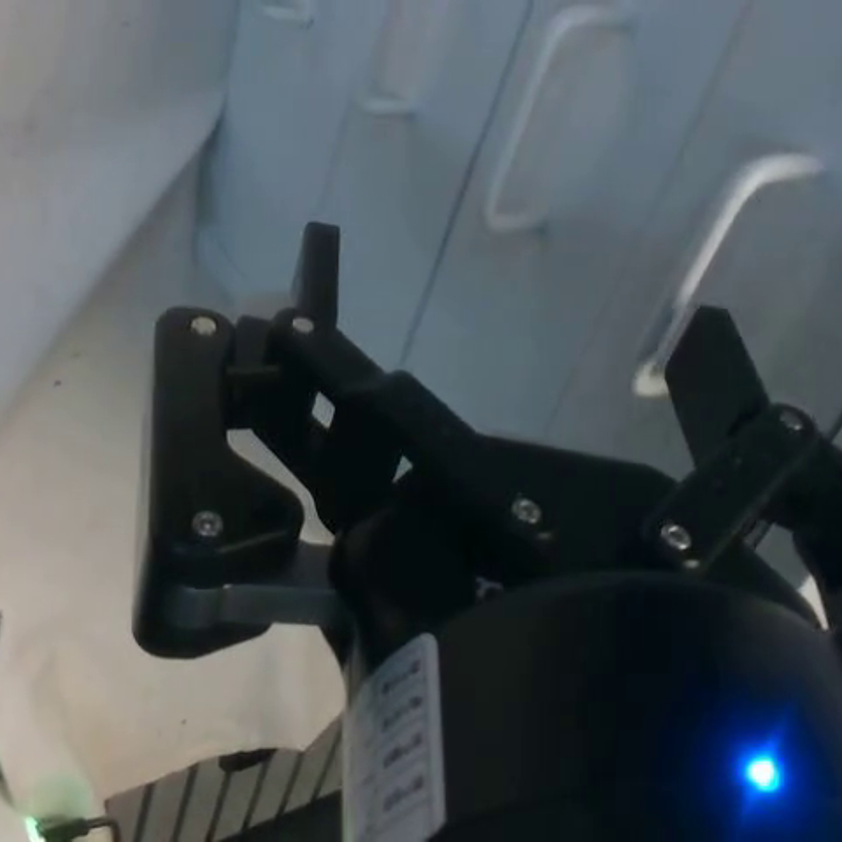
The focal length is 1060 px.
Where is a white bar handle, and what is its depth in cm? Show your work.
Pixel: (407, 44)
Opposite edges: (376, 48), (435, 64)
Apparent span = √((435 − 376)² + (64 − 48)²) = 61 px
Actual span ≈ 2.1 cm
Distance from the camera = focal length × actual span / apparent span = 1060 × 2.1 / 61 = 36.5 cm
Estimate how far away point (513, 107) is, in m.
0.33
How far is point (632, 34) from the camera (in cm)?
28.5
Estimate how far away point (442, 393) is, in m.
0.39
